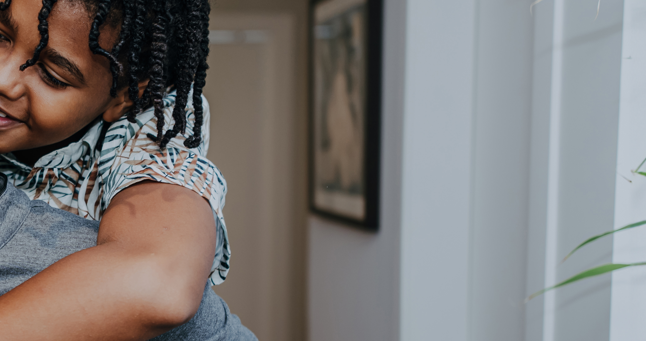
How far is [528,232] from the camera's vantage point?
1650 millimetres

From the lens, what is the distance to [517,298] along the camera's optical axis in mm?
1718

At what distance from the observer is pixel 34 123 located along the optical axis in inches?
38.2

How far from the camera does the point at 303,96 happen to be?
5167 mm

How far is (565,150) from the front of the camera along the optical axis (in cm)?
136

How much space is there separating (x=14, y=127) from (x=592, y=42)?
78 centimetres

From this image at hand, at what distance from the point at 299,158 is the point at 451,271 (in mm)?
3240

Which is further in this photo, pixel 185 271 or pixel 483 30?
pixel 483 30

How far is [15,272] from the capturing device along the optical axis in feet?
2.65

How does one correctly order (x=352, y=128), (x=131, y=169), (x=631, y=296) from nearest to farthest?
(x=131, y=169) → (x=631, y=296) → (x=352, y=128)

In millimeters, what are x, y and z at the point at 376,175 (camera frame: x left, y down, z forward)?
(-122, 15, 2159)

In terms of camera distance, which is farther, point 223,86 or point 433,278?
point 223,86

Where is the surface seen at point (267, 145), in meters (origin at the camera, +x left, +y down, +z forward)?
(0.32, -0.14, 5.12)

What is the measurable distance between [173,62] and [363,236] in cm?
132

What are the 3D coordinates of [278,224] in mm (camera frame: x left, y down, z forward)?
(261, 312, 5166)

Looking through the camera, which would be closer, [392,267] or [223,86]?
[392,267]

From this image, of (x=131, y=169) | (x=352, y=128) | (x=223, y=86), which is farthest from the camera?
(x=223, y=86)

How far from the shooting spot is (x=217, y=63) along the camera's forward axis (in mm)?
5085

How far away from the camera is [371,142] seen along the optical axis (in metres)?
2.16

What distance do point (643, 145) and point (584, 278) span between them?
20 centimetres

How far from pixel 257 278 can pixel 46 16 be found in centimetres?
429

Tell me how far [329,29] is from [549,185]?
1272 millimetres

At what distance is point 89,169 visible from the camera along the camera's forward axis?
1064 millimetres
